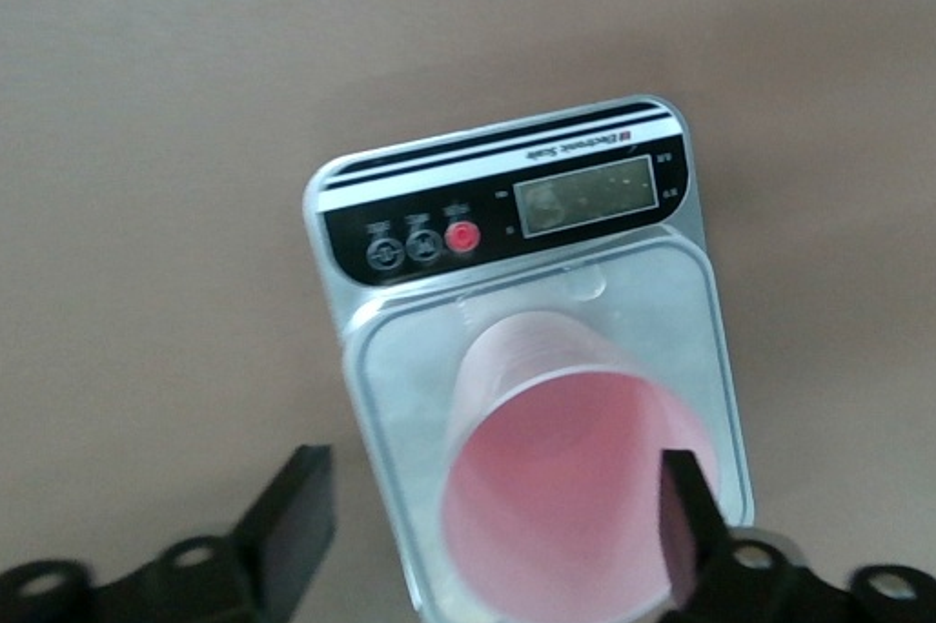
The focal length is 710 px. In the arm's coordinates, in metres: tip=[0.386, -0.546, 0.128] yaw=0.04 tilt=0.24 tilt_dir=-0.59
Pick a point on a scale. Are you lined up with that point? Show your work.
Scale: at (518, 274)
Going straight down, the gripper lands at: (476, 393)
Offset right in the picture ≈ 0.024 m
Offset up in the picture ≈ 0.014 m
Picture right, in the arm's axes = (cos(yaw), sin(yaw)) = (cos(0.04), sin(0.04)) = (0.999, 0.040)
Picture up, in the arm's axes = (-sin(yaw), cos(yaw)) = (-0.040, 0.999)
Move = offset right × picture right + offset up × picture up = 0.024 × (0.999, 0.040) + 0.014 × (-0.040, 0.999) = (0.023, 0.015) m
New position = tip + move = (0.386, -0.546) + (0.023, 0.015) = (0.409, -0.531) m
Distance to move = √(0.023² + 0.015²) = 0.027 m
Lined up (within 0.02 m)? 0.027 ≥ 0.02, so no
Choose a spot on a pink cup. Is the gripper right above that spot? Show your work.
Pink cup: at (561, 430)
Going straight down, the gripper lands at: (476, 393)
Offset right in the picture ≈ 0.040 m
Offset up in the picture ≈ -0.056 m
Picture right, in the arm's axes = (cos(yaw), sin(yaw)) = (cos(0.04), sin(0.04)) = (0.999, 0.040)
Picture up, in the arm's axes = (-sin(yaw), cos(yaw)) = (-0.040, 0.999)
Move = offset right × picture right + offset up × picture up = 0.040 × (0.999, 0.040) + (-0.056) × (-0.040, 0.999) = (0.042, -0.054) m
New position = tip + move = (0.386, -0.546) + (0.042, -0.054) = (0.428, -0.600) m
Distance to move = √(0.042² + (-0.054)²) = 0.068 m
Lined up (within 0.02 m)? 0.068 ≥ 0.02, so no
